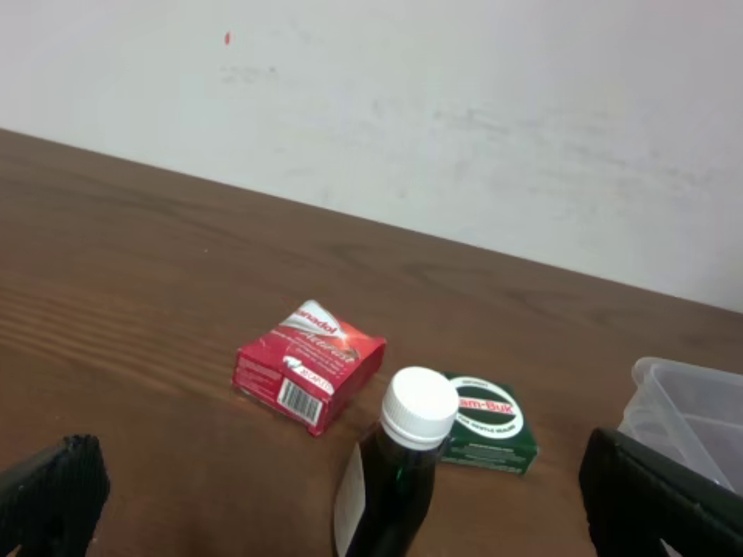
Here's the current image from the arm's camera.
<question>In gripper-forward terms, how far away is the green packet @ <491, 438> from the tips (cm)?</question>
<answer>About 16.9cm.</answer>
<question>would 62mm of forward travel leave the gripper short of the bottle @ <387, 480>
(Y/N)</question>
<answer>Y.</answer>
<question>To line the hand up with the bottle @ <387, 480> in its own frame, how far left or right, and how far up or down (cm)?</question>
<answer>It's 2.4cm right and 9.9cm down in the gripper's frame.</answer>
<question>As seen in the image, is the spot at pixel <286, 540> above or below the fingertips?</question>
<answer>In the image, the spot at pixel <286, 540> is below the fingertips.</answer>
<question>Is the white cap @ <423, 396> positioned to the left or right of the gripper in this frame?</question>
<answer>Right for the white cap @ <423, 396>.</answer>
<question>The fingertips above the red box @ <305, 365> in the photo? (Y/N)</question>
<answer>N.</answer>
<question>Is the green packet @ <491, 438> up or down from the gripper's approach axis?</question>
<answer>It's down.</answer>
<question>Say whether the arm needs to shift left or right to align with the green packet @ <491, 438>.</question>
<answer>Looks like right.</answer>
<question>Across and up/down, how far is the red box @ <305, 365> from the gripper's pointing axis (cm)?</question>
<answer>It's 1.7cm left and 11.7cm down.</answer>
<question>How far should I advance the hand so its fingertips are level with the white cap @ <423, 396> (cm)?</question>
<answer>Close to 9.2cm.</answer>
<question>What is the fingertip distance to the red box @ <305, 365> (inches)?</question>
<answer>Looks like 8.8in.</answer>
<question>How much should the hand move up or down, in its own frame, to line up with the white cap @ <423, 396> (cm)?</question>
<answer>It's 6.0cm down.</answer>
